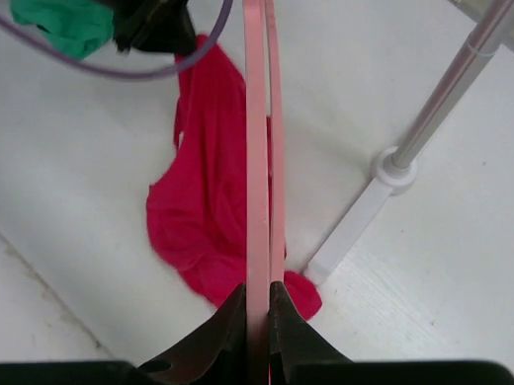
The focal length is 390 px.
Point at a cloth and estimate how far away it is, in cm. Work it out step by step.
Location: (196, 206)
Edge pixels: (195, 65), (197, 292)
Apparent size = √((197 - 195)² + (292 - 65)²) = 227 px
True size ≈ 27.5 cm
Distance from the camera = focal length · true size / apparent size = 390 · 27.5 / 227 = 47.2 cm
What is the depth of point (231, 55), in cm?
56.2
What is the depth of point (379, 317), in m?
0.496
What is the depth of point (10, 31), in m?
0.554
